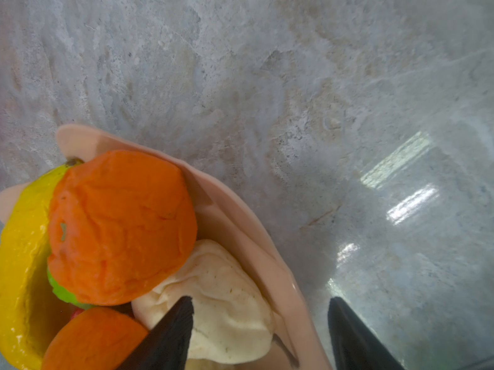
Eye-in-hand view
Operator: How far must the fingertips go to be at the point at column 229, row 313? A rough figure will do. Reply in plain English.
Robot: The distance separating the point at column 229, row 313 from the fingertips is 3cm.
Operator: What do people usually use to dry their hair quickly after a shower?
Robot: A hair dryer
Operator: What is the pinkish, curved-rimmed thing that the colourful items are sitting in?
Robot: A bowl or similar container
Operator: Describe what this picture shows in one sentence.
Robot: Two dark gripper fingertips are at the edge of a pinkish container holding orange, yellow and cream-coloured items that look like fruit or vegetables, on a grey, shiny, mottled surface.
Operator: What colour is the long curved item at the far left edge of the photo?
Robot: It is yellow.
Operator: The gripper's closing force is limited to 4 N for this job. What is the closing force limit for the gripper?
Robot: The closing force limit is 4 N.
